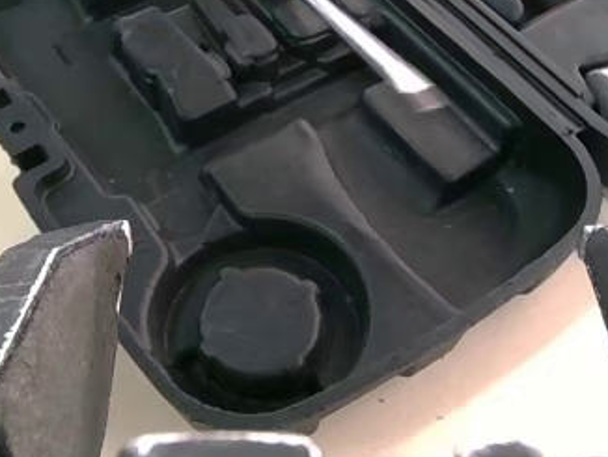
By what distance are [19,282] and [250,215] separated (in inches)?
5.64

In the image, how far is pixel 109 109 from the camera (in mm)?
255

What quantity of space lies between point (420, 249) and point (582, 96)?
7.3 cm

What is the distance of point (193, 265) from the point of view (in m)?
0.212

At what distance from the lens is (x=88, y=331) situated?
0.083 metres

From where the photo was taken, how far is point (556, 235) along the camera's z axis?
8.29 inches

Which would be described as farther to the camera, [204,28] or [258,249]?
[204,28]

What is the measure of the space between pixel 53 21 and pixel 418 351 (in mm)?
190

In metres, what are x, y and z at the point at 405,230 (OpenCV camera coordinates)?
(0.031, 0.000, 0.224)

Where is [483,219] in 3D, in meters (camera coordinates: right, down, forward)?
(0.055, -0.003, 0.226)

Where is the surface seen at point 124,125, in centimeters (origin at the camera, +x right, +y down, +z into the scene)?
(-6.1, -3.5, 25.0)

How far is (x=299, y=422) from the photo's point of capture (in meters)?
0.176

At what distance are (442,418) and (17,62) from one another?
19.0cm

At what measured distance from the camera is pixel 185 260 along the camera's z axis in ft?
0.687

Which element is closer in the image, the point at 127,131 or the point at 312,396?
the point at 312,396

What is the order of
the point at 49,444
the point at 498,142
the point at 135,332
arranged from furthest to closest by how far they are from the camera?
the point at 498,142 > the point at 135,332 > the point at 49,444

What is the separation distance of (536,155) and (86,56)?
161 millimetres

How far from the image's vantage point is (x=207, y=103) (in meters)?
0.239

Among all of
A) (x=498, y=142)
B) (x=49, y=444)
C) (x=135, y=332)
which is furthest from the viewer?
(x=498, y=142)

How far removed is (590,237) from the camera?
0.332 ft

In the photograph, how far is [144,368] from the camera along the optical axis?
18.6 centimetres

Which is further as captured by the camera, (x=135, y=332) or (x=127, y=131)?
(x=127, y=131)

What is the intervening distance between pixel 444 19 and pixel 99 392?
0.650 ft
